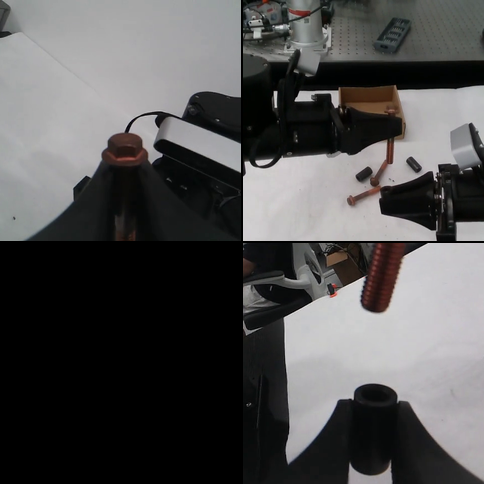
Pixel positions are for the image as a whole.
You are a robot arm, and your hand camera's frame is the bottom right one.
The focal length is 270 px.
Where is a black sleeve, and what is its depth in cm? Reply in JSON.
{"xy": [373, 434], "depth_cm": 10.4}
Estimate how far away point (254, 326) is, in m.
1.64
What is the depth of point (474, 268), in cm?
49.1
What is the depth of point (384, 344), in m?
0.43
